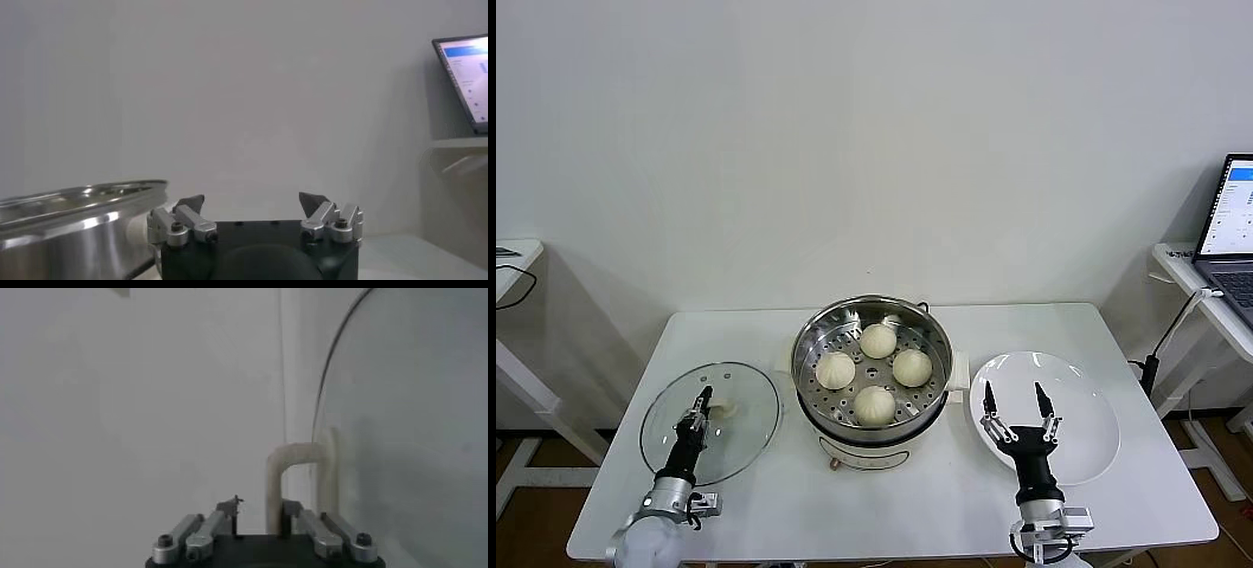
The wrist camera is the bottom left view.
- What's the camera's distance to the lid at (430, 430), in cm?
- about 14.3 centimetres
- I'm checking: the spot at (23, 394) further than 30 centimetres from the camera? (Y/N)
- Y
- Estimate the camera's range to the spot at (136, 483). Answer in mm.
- about 519 millimetres
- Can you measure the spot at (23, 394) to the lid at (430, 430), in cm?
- about 57.9 centimetres
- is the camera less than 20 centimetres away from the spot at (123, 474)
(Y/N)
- N
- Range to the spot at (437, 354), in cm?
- about 13.7 centimetres
